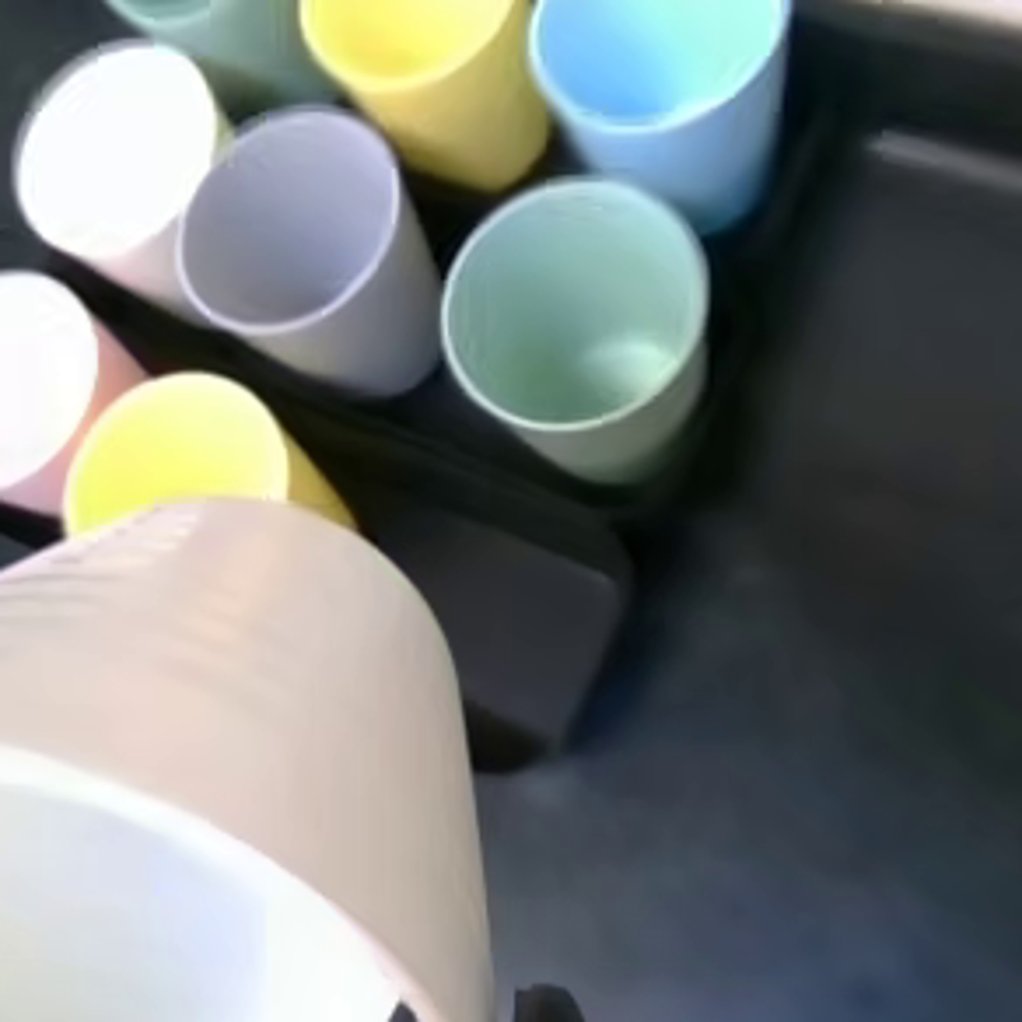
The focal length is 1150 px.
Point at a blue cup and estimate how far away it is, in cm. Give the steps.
Location: (656, 71)
Edges: (558, 117), (778, 117)
Apparent size = 778 - 558 = 220 px
True size: about 6.4 cm
Distance from the camera = focal length * true size / apparent size = 1150 * 6.4 / 220 = 33.5 cm
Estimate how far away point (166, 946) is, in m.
0.145
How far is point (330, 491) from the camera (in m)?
0.366
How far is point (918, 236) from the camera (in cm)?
37.6
